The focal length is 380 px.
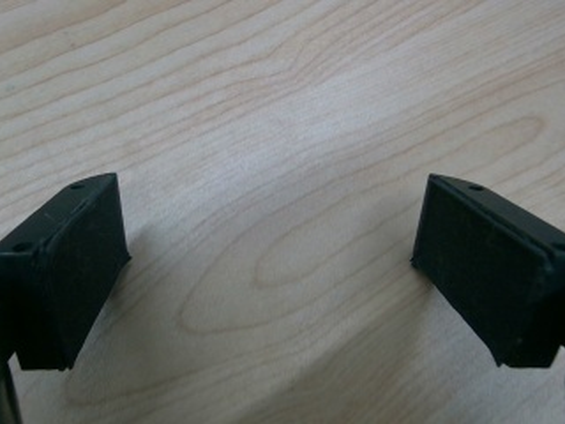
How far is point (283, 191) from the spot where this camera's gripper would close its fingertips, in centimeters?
0.7

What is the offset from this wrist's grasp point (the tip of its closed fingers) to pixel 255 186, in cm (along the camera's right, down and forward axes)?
(-0.3, -0.3, 0.4)

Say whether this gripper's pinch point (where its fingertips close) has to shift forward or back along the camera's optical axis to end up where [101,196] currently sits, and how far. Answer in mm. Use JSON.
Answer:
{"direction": "back", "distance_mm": 33}

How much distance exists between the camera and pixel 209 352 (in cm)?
9.3

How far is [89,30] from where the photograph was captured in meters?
0.131

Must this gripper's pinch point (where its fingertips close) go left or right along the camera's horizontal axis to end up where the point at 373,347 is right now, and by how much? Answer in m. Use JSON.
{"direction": "right", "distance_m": 0.028}

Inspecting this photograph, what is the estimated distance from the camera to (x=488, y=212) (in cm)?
7.3

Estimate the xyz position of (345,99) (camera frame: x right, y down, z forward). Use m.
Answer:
(0.020, -0.037, 0.128)

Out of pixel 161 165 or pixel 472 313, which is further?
pixel 161 165

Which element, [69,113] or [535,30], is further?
[535,30]

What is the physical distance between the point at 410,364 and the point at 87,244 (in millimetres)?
80

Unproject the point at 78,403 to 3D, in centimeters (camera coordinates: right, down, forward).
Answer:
(-4.8, 4.5, 8.5)

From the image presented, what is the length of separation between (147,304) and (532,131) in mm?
129

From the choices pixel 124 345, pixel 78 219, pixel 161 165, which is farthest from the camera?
pixel 161 165

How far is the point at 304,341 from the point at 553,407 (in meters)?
0.060

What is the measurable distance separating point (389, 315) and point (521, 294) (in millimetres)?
39

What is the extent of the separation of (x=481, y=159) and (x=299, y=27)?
76 mm

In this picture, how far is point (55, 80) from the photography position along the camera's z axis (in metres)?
0.121

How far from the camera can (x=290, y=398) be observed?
91mm

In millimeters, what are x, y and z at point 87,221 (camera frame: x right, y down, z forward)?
(-37, 2, 69)

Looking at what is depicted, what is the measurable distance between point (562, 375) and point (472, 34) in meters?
0.113

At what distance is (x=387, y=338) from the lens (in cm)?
9.9

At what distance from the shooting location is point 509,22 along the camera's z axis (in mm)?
151

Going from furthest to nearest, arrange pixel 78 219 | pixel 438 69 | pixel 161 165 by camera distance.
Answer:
pixel 438 69, pixel 161 165, pixel 78 219

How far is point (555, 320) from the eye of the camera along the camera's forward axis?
66 mm

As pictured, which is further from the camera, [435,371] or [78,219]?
[435,371]

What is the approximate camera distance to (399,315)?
10.1 cm
